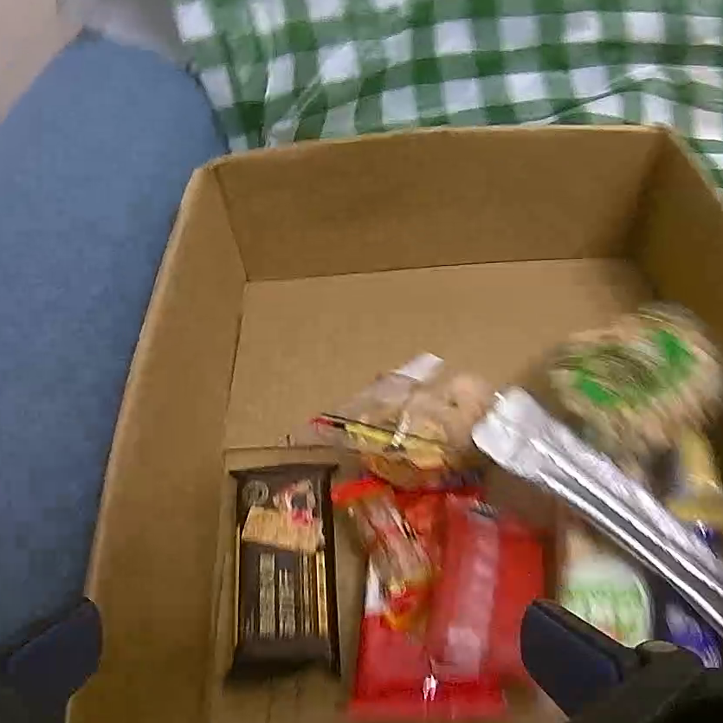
If the robot picked up the cardboard box @ [177, 355], which horizontal direction would it need to carry it to reach the red packet @ [446, 624]?
Right
i want the dark bar @ [286, 564] where the round green-labelled packet @ [635, 381] is. how far left/right, up/down and forward/back in camera terms? Give it in centimeters.
Right 16.0 centimetres, up 8.3 centimetres, back 2.0 centimetres
Consider the dark bar. Is the long silver foil pouch to its right or its left in the image?
Right
Up or down in the image: which way must the red packet @ [446, 624] move to reach the cardboard box @ [177, 355]?
Up
which direction does the cardboard box @ [177, 355] need to be dragged to reach the blue cushion @ [31, 234], right or left?
Left
To reach the cardboard box @ [177, 355] in this image, which way should the blue cushion @ [31, 234] go vertically?
Down
Would a 7.1 centimetres gap between the fingers be wide enough for the dark bar? Return a boolean.
True
